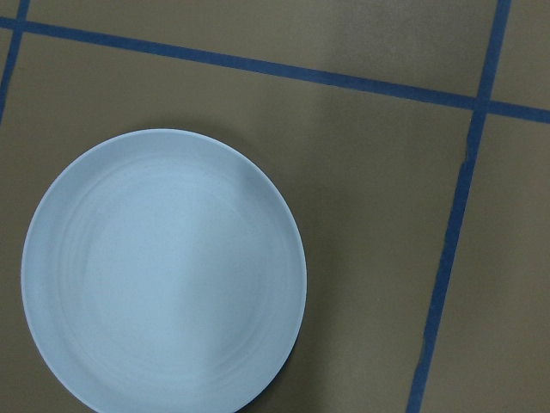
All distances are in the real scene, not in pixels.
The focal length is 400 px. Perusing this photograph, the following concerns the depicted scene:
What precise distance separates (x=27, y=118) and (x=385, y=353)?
35.9cm

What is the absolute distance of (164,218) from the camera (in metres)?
0.325

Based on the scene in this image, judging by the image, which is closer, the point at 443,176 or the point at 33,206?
the point at 443,176

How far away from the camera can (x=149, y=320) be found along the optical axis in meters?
0.323

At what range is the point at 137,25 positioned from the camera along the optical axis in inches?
13.33

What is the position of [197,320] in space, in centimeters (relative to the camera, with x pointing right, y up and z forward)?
(-6.3, -9.3, 31.9)

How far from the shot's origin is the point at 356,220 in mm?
311

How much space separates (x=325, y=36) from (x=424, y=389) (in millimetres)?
284

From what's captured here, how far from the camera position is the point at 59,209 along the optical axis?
1.049 feet

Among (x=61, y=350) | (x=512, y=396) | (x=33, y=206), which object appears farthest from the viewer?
(x=33, y=206)

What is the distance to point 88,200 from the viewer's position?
1.062 ft

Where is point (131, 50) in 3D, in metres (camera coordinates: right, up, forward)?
(-0.123, 0.132, 0.338)

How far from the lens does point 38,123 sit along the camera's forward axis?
0.347m

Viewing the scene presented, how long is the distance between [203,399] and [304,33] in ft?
0.981

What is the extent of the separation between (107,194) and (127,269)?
6.3 cm

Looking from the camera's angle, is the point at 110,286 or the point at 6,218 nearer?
the point at 110,286

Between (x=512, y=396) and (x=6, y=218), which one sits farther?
(x=6, y=218)

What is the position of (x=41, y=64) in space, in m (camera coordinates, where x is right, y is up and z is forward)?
(-0.206, 0.124, 0.348)

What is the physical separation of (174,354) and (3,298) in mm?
162

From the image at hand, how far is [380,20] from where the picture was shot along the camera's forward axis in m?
0.313

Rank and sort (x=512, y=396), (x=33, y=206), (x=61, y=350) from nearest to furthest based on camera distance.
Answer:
(x=512, y=396) → (x=61, y=350) → (x=33, y=206)

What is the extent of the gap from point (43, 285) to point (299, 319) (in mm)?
208

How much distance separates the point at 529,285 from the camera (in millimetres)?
294
